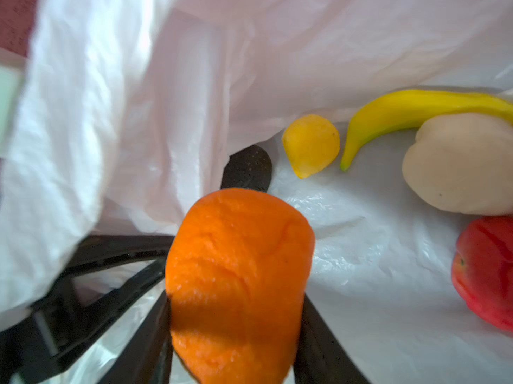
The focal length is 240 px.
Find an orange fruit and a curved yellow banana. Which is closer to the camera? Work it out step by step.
Orange fruit: at (243, 247), depth: about 8.0 cm
Curved yellow banana: at (399, 111), depth: about 21.0 cm
Compare the depths: 8.0 < 21.0
Closer: orange fruit
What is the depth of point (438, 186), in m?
0.17
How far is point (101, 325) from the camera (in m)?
0.12
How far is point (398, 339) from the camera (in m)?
0.20
